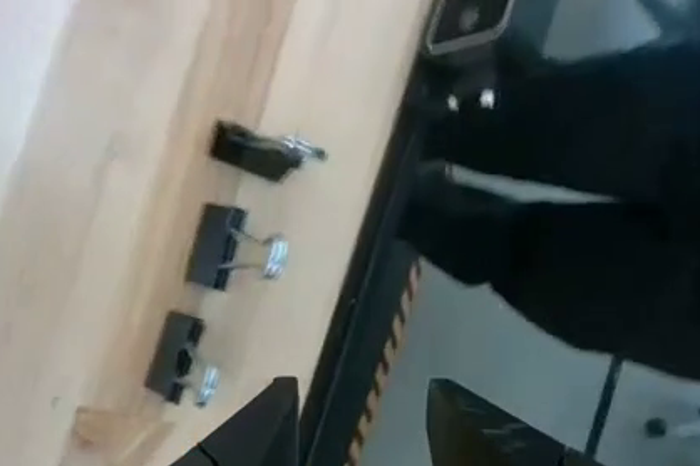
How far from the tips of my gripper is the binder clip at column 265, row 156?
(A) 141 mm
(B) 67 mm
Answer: A
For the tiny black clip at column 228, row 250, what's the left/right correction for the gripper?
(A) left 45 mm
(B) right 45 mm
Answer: A
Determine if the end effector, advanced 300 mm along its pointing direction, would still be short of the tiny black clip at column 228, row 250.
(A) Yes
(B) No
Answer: B
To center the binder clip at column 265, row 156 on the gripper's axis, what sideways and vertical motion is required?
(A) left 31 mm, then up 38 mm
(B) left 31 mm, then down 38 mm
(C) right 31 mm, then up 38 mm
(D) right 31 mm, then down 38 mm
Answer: A
